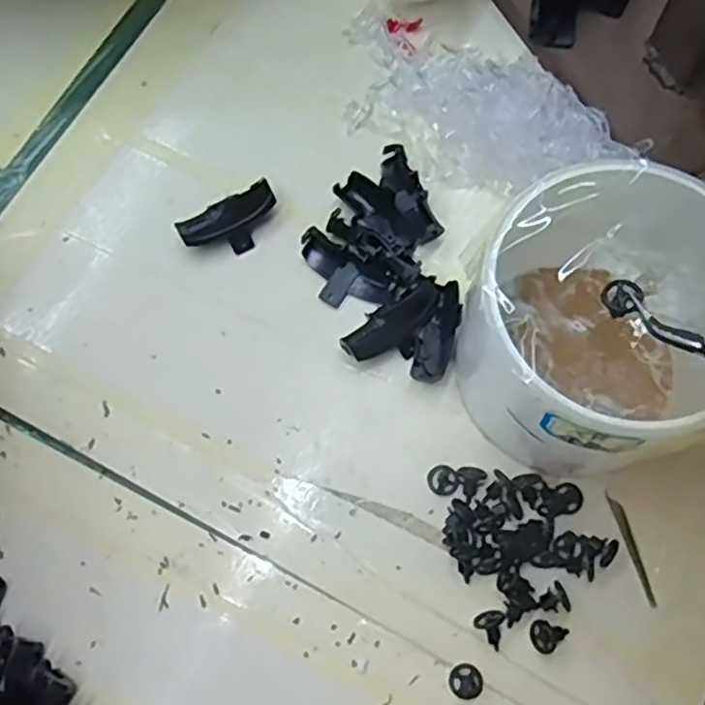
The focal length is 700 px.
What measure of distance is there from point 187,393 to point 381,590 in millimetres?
102

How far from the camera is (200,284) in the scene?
282 millimetres

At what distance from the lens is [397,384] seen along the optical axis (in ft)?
0.879

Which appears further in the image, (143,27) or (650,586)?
(143,27)

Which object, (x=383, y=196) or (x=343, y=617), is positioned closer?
(x=343, y=617)

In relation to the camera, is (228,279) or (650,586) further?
(228,279)

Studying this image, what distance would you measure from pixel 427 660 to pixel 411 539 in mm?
40

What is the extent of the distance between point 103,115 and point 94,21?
0.172ft

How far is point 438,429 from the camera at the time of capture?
26.2cm

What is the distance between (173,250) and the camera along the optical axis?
0.286 metres

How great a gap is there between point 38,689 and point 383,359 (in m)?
0.162

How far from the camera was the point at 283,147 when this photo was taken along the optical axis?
30.2cm

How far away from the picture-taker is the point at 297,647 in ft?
0.784

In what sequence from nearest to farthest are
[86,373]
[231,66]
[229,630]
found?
[229,630]
[86,373]
[231,66]

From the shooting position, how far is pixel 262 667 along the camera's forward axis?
23.7cm

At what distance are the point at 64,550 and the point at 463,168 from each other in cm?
21.5

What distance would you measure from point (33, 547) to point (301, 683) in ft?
0.353

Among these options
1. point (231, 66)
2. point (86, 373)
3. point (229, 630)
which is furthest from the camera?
point (231, 66)

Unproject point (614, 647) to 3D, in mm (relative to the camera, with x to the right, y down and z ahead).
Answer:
(88, 100, 237)

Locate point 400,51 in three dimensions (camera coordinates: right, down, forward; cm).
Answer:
(2.1, -13.5, 31.4)

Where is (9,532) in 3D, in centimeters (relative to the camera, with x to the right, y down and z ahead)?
(-12.5, 6.5, 25.5)

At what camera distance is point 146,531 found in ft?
0.828

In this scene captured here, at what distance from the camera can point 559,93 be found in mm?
296
